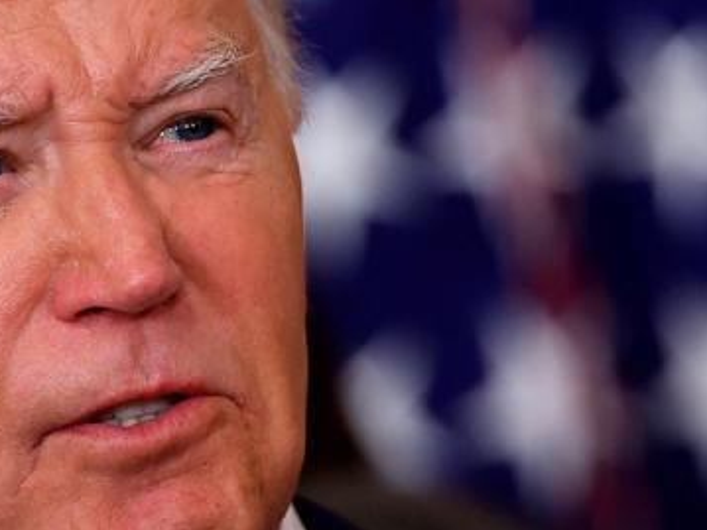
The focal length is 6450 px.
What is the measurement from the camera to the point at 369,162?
8.62m

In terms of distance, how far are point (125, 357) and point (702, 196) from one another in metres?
4.16

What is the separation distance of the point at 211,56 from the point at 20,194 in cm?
20

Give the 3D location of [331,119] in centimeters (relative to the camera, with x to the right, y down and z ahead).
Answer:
(-3, -19, 860)

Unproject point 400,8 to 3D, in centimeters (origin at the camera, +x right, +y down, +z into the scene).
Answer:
(6, -34, 859)

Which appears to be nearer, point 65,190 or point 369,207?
point 65,190

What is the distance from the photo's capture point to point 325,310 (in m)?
8.70

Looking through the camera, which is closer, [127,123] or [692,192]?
[127,123]

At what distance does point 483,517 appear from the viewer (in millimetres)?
7105

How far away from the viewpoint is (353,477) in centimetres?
731

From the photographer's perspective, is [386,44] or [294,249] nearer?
[294,249]

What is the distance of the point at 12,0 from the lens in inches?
180

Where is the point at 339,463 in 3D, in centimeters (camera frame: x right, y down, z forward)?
(-2, 24, 791)

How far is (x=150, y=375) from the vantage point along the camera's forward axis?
450 cm

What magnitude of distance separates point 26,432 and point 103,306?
123 millimetres

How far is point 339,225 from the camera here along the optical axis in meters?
8.63

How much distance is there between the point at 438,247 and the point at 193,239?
4.02 metres

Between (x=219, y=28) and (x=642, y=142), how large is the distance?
12.7ft

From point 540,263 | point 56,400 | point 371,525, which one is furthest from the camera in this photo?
point 540,263

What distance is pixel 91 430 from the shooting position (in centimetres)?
453

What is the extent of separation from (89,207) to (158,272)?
0.09m

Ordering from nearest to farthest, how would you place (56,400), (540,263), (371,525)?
(56,400)
(371,525)
(540,263)

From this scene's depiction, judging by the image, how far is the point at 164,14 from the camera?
15.3 feet
